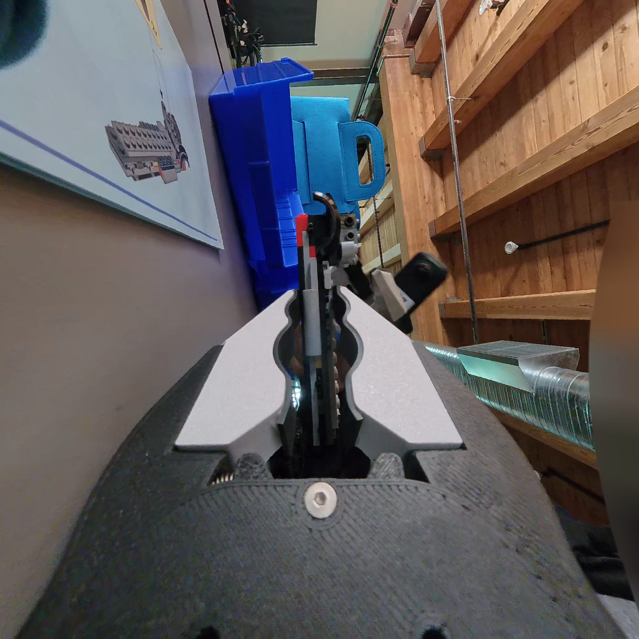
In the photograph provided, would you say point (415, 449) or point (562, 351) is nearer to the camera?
point (415, 449)

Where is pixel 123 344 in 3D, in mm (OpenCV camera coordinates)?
(-56, 7, 76)

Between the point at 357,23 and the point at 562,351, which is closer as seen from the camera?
the point at 562,351

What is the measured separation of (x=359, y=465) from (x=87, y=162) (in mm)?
129

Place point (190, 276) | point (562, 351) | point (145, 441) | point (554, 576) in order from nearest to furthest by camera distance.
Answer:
point (554, 576) → point (145, 441) → point (190, 276) → point (562, 351)

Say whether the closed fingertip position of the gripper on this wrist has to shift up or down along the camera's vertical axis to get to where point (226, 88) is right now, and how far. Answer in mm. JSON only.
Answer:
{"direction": "up", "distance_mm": 231}

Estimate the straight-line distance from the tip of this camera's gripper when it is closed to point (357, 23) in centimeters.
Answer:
548.7

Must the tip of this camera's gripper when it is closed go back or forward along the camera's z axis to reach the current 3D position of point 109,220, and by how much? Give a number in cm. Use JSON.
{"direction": "back", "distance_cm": 7.5}

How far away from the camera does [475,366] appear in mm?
2345

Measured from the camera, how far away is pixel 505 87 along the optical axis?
283.2 centimetres

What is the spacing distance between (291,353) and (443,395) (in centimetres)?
5.8

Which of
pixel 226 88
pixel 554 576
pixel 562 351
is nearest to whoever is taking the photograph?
pixel 554 576

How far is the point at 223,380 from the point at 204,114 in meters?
0.257

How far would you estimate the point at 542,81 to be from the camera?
2.456 meters

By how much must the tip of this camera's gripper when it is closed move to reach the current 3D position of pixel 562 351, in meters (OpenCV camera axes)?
(1.710, 0.240, 1.733)

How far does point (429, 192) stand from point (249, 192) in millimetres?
4507

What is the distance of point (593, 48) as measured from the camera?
2.060 m

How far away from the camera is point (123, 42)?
9.7 cm

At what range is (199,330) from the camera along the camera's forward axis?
0.468 ft

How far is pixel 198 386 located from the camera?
79mm

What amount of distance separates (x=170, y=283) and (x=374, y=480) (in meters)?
0.107

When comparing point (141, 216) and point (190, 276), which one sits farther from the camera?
point (190, 276)

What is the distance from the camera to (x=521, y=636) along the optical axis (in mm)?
36

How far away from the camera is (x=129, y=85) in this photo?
0.317 feet

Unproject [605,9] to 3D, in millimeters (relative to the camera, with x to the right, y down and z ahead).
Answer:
(2092, -2263, 1959)

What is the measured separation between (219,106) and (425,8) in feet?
17.510

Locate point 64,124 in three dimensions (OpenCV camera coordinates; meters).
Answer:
(-0.059, -0.045, 0.062)
